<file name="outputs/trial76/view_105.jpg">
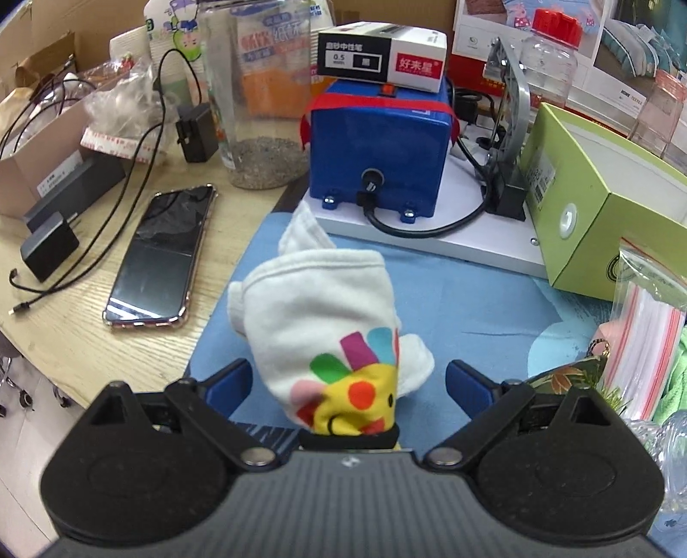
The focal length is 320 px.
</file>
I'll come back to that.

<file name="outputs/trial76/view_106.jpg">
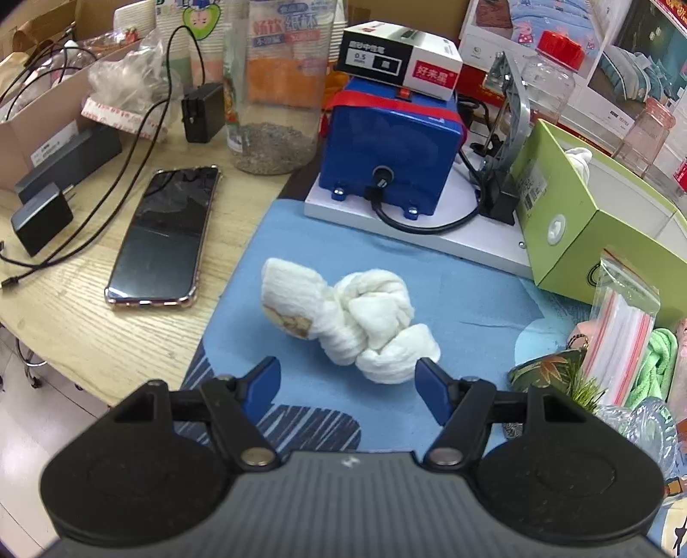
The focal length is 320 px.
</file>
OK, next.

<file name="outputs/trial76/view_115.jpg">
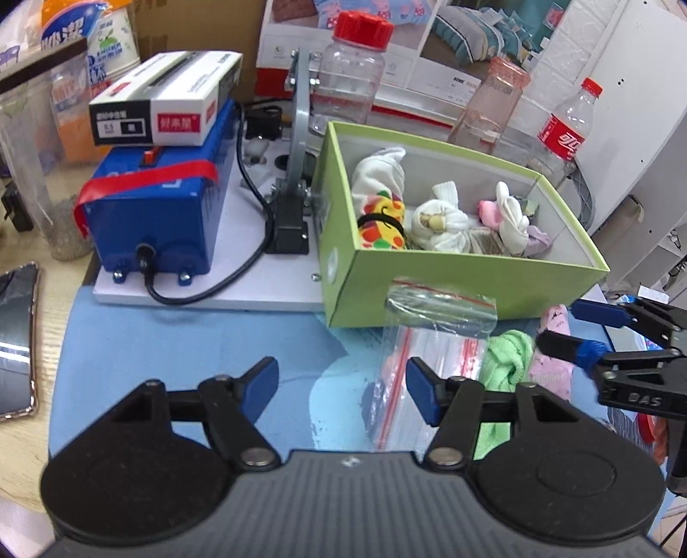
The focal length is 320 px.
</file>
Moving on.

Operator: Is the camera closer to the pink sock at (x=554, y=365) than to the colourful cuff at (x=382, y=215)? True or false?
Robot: true
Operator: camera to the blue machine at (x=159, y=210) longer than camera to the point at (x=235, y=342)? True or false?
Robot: false
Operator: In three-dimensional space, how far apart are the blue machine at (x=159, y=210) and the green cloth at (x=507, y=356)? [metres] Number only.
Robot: 0.280
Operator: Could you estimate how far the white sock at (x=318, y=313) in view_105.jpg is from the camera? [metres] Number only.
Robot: 0.115
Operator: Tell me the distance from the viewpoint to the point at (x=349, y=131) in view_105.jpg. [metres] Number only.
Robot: 0.197
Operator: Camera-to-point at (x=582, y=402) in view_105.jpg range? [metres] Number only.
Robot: 0.075
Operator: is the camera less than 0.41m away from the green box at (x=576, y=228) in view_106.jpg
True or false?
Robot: true
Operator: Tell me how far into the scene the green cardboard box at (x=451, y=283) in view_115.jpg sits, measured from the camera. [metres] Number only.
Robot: 0.217
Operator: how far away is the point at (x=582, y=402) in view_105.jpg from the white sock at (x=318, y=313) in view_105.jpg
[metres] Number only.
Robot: 0.096
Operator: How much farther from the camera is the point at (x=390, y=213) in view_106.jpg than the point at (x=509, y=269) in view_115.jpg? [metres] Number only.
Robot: 0.036
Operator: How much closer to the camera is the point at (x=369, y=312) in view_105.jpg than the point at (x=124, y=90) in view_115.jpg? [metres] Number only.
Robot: 0.043
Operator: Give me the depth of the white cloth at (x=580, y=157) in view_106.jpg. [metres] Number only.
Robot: 0.258
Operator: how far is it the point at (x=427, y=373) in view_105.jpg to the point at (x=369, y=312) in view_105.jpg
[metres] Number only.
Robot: 0.055
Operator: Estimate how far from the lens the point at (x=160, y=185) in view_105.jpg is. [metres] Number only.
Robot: 0.304
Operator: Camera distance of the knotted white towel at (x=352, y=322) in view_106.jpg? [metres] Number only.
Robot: 0.163
